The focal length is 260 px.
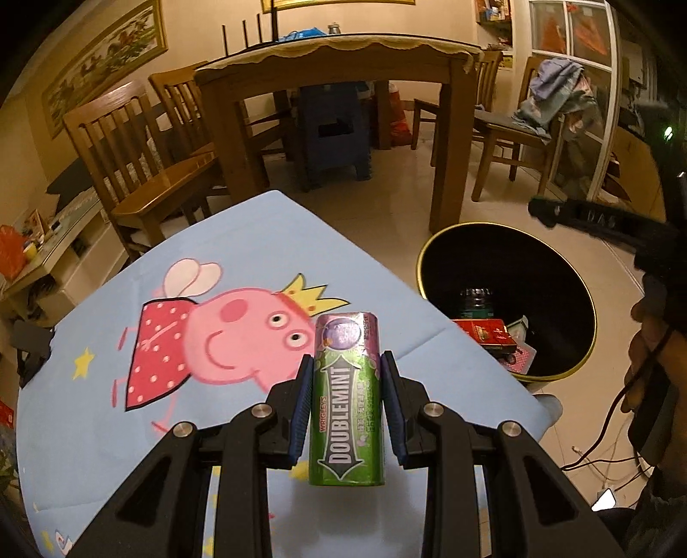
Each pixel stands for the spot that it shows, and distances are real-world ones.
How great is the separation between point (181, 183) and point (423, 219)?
99.0 cm

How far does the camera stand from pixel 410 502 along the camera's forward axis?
4.41 inches

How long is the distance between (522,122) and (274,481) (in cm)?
172.5

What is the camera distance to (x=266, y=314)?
0.735 feet

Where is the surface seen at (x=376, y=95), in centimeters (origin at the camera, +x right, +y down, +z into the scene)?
(22.9, -145.8, 149.2)

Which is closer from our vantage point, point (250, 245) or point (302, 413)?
point (302, 413)

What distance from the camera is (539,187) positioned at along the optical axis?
1.084 m

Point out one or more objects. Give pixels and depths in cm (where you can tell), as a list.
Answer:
- blue tablecloth (129, 429)
- Doublemint canister (346, 399): 9.5 cm

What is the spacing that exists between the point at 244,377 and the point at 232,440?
0.425 feet

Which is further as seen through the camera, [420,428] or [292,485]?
[292,485]

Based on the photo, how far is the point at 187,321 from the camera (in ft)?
0.728

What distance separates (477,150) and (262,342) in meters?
2.160

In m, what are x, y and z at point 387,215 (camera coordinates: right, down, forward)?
(0.195, -0.377, 1.176)

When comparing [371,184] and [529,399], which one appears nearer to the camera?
[529,399]

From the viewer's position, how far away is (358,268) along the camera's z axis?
25.4cm

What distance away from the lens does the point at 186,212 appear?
1132 millimetres

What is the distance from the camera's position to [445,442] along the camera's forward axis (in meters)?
0.061

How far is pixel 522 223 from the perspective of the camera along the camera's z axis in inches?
42.18
